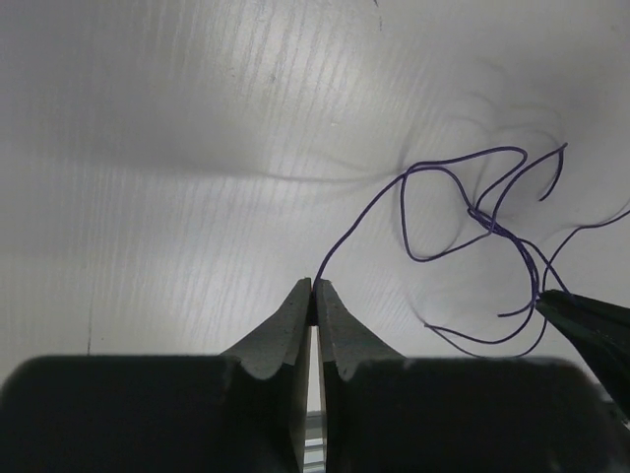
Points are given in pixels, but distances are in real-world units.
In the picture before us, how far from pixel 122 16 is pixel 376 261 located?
0.553 ft

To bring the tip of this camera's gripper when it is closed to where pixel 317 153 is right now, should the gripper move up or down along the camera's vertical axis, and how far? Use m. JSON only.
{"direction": "up", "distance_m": 0.060}

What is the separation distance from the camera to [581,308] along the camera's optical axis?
20.2 centimetres

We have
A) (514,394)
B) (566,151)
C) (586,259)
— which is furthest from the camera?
(586,259)

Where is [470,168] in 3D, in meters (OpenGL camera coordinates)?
(0.090, 0.042, -0.209)

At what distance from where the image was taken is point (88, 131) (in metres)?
0.146

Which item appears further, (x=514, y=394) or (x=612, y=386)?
(x=612, y=386)

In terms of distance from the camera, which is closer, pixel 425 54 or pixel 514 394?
pixel 514 394

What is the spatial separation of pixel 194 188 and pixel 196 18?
6.7 centimetres

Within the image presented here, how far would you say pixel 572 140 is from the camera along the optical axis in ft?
0.711

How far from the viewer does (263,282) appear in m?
0.215

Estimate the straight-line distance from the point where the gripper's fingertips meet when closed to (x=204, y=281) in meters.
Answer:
0.074

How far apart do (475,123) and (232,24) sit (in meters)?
0.126

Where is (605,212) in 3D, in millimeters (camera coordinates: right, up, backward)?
(214, 24, -265)

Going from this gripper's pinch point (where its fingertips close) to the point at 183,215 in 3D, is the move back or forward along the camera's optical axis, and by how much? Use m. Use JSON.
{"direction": "forward", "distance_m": 0.028}

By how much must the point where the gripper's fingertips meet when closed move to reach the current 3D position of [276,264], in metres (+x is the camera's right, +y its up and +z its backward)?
(-0.014, 0.007, -0.060)

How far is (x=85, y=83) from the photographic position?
0.136 m

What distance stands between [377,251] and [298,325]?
0.138m

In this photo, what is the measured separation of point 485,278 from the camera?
271 millimetres

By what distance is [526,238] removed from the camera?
25.8cm

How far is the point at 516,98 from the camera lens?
18.9cm

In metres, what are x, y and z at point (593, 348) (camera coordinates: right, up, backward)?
(0.147, -0.052, -0.191)

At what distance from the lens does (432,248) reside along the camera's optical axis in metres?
0.237

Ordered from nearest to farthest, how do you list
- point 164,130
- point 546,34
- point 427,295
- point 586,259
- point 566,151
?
point 164,130 < point 546,34 < point 566,151 < point 427,295 < point 586,259

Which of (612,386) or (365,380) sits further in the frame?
(612,386)

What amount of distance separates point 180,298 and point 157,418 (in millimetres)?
183

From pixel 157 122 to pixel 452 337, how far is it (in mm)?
263
